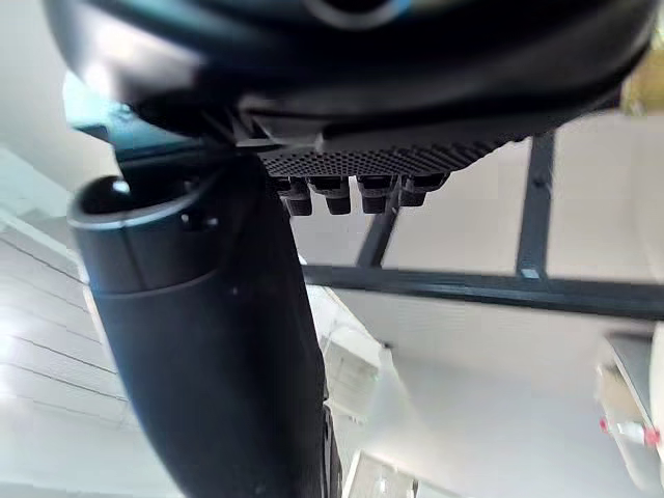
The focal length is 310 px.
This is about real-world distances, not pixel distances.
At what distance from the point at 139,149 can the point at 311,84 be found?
28 millimetres

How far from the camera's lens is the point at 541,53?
0.040 meters

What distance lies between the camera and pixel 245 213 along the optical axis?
0.051 meters

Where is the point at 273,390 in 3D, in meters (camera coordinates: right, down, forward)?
(-0.013, 0.027, 0.060)

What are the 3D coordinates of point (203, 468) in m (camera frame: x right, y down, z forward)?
(-0.027, 0.042, 0.060)

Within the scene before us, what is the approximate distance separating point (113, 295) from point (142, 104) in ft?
0.093

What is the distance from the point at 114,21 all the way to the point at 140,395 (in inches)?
2.17

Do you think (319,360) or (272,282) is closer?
(272,282)

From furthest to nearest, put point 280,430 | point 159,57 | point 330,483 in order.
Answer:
point 330,483
point 280,430
point 159,57

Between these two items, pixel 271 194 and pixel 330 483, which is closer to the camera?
pixel 271 194

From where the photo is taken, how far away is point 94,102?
4.7 centimetres

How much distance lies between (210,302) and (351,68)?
0.131ft

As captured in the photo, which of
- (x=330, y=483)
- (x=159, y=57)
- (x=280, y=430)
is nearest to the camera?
(x=159, y=57)

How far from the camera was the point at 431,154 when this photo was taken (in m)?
0.069

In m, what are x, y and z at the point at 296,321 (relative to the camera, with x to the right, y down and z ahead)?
(-0.010, 0.015, 0.067)

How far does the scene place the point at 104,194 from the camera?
1.89 inches

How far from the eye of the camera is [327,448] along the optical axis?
92mm

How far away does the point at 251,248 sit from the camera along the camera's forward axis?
0.053 metres

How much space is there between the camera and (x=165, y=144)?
1.81 inches

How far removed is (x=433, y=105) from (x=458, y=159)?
0.030 metres

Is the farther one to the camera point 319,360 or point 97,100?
point 319,360

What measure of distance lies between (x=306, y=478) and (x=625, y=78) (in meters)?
0.103

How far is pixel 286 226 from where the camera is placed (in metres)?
0.063
